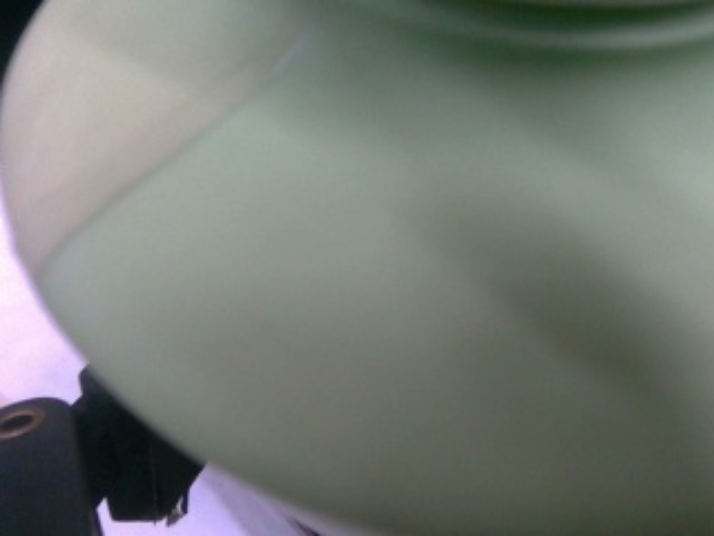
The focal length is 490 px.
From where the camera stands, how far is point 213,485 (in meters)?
0.266

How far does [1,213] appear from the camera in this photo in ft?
1.214

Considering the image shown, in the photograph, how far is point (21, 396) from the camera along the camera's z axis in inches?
11.50

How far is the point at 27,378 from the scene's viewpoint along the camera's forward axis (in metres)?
0.298

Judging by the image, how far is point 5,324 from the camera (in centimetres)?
31.8

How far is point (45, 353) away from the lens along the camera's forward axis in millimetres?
308

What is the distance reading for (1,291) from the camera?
1.090 feet
